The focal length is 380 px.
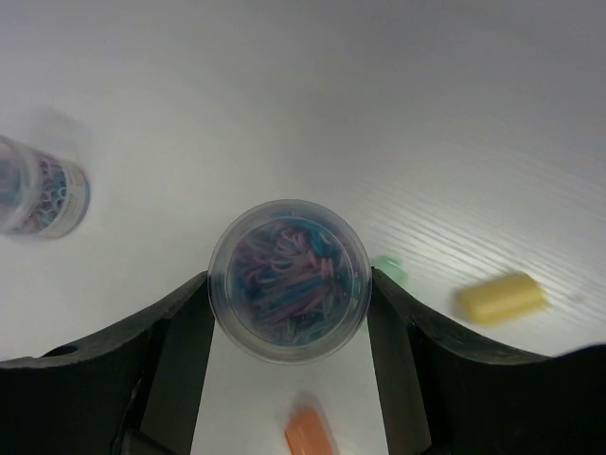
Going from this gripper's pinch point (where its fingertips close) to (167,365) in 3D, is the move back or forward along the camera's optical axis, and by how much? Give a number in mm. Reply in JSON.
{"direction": "back", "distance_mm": 54}

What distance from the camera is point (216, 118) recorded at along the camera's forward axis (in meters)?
0.245

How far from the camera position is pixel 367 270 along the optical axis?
139 mm

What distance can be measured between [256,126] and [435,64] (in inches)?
4.71

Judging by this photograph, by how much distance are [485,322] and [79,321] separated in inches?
9.65

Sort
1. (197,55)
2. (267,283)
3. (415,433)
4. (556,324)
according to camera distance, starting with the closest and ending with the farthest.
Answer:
(415,433), (267,283), (556,324), (197,55)

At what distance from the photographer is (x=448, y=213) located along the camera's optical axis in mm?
222

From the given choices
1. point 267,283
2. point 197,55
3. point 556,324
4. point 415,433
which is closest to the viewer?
point 415,433

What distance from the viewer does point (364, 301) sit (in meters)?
0.134

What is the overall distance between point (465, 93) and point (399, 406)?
19.9 cm

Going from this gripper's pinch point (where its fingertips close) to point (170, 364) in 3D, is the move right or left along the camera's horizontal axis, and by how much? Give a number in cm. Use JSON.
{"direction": "left", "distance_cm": 3.0}

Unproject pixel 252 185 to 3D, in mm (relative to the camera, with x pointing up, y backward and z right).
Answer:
(28, -237, -33)

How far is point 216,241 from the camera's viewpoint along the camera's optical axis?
9.24 inches

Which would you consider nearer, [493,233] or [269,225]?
[269,225]

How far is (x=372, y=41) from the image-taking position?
0.788ft

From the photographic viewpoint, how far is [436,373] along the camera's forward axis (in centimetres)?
7.1

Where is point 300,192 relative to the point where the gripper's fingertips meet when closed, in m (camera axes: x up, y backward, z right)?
(0.042, -0.083, 0.003)

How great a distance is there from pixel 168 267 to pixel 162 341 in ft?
0.504

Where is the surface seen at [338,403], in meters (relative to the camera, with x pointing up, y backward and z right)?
(-0.100, -0.215, 0.019)

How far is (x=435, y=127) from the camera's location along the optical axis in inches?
9.01

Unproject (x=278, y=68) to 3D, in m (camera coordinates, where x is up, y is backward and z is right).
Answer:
(0.106, -0.245, -0.017)

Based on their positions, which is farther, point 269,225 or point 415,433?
point 269,225

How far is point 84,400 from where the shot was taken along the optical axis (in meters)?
0.060

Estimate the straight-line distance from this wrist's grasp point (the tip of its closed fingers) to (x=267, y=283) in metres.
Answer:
0.018

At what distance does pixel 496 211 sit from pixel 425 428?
17.4 centimetres

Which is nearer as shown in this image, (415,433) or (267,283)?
(415,433)

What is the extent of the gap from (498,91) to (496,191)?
2.48 inches
